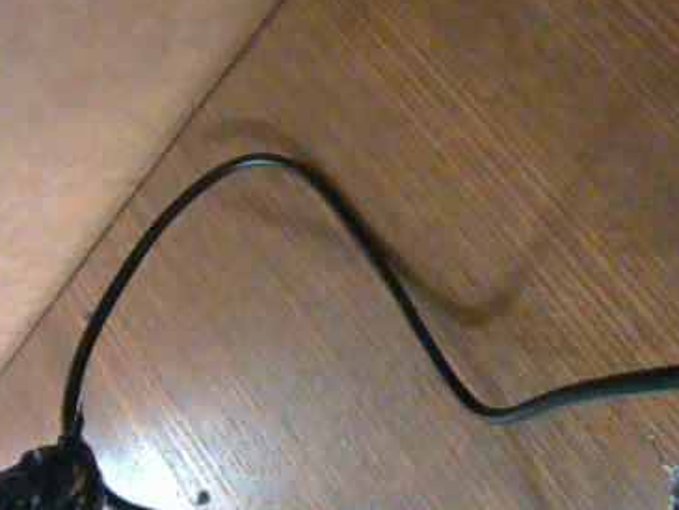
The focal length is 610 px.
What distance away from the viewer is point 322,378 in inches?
6.75

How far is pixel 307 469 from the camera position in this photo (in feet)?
0.574

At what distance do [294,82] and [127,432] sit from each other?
132mm

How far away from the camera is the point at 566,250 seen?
135mm

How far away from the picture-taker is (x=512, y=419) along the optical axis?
0.468 ft

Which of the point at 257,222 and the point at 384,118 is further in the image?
the point at 257,222

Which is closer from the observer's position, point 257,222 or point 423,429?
point 423,429

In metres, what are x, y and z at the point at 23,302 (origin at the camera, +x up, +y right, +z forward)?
(-0.017, -0.112, 0.226)

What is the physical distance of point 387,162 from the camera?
0.159 m

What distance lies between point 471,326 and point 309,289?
0.160 feet

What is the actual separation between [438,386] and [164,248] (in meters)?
0.102

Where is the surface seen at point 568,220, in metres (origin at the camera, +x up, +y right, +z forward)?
(0.008, 0.053, 0.135)

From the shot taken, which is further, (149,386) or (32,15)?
(149,386)

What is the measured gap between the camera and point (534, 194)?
13.8cm

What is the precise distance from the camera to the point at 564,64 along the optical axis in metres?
0.134

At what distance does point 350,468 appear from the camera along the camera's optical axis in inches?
6.59

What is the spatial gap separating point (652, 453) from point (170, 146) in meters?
0.165

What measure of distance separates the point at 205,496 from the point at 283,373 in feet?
0.174

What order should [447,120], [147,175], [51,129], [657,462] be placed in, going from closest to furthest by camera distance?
[657,462] → [447,120] → [51,129] → [147,175]

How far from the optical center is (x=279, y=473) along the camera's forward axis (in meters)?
0.180

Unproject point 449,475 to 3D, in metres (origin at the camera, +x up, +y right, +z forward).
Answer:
(-0.057, 0.028, 0.152)

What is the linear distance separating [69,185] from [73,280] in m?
0.049

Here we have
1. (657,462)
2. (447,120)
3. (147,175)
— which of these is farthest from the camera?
(147,175)
